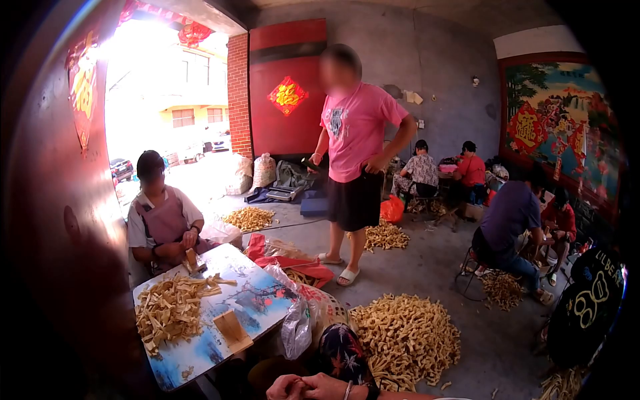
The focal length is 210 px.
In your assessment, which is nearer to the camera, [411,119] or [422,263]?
[411,119]

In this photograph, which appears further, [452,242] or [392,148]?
[452,242]

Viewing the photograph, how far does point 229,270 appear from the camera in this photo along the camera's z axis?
788mm

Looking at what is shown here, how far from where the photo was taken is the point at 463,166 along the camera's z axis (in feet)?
6.117

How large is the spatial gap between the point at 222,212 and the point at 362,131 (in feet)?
6.379

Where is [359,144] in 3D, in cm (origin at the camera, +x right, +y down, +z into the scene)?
(19.2, -35.4, 94.1)

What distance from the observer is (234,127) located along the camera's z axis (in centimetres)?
273.6

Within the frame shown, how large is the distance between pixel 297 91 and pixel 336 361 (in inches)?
116.52

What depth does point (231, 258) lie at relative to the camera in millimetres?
865

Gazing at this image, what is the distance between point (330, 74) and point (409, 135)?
479 millimetres

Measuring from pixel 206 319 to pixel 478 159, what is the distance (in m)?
2.627

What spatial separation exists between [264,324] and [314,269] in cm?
72.8

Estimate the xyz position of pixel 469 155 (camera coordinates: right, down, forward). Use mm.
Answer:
(1683, -694, 1774)

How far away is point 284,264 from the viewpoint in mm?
1196

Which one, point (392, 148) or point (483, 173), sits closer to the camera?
point (392, 148)

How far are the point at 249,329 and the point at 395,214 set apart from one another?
5.708 feet

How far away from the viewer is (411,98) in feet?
7.791

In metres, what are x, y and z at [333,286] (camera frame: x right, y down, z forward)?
(0.090, 0.457, 1.310)

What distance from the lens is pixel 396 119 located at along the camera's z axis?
814 mm

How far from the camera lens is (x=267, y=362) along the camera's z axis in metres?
0.672

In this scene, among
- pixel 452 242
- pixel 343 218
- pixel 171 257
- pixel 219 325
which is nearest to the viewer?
pixel 219 325

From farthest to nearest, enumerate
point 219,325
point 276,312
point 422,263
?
point 422,263 → point 276,312 → point 219,325

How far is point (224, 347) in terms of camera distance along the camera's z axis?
0.468 meters
